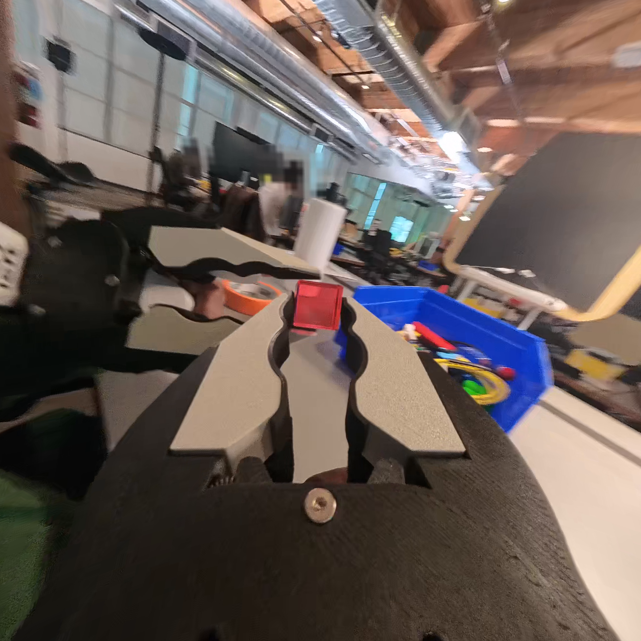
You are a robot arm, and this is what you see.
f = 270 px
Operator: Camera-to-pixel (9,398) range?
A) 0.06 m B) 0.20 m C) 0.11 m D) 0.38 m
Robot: B) 0.20 m
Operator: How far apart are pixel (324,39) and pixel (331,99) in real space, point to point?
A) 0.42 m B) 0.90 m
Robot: B) 0.90 m
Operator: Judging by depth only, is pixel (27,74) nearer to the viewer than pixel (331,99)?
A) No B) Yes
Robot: B) Yes
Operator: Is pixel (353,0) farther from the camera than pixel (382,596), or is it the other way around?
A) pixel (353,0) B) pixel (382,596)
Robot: A) pixel (353,0)
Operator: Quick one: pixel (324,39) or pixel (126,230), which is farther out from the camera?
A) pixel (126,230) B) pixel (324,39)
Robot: B) pixel (324,39)
